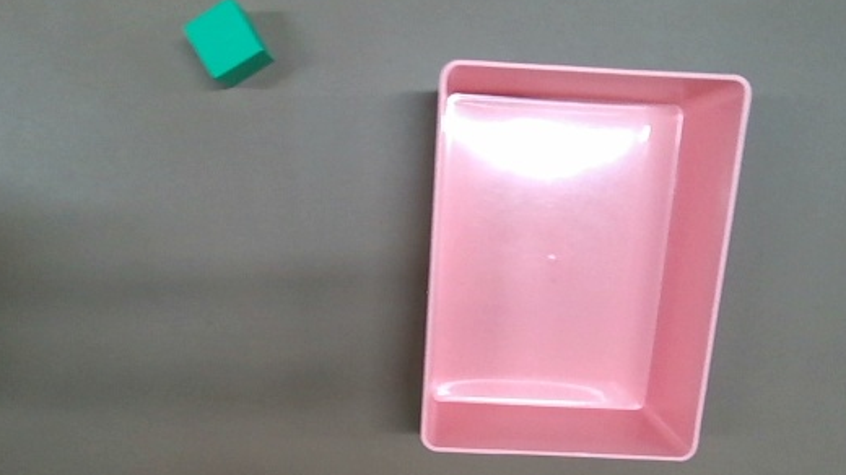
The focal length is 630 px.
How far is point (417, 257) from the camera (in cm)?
60.9
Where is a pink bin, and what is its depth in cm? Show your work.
Position in the image: (710, 277)
Edges: (574, 455), (595, 69)
Apparent span = √((595 - 574)² + (455 - 69)²) = 387 px
Physical span ≈ 32.6 cm
Depth = focal length · physical span / apparent span = 630 · 32.6 / 387 = 53.1 cm
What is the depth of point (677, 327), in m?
0.583
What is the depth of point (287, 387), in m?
0.639
